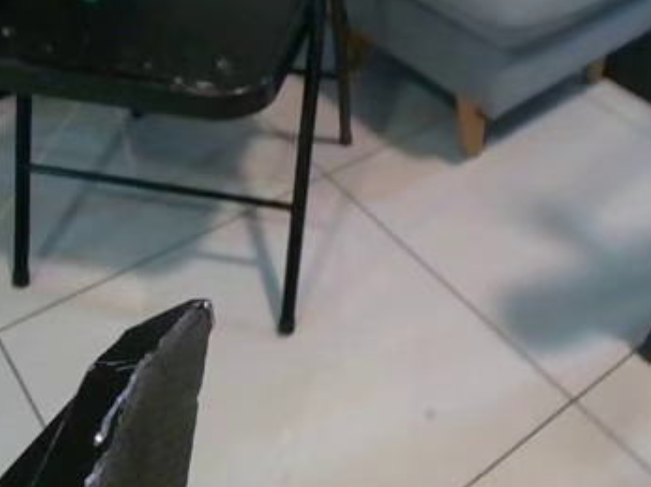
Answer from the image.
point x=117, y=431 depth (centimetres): 8.2
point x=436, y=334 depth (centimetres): 98.9
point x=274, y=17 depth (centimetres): 85.6
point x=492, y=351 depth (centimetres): 97.3
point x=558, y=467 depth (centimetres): 87.4
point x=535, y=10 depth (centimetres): 94.5
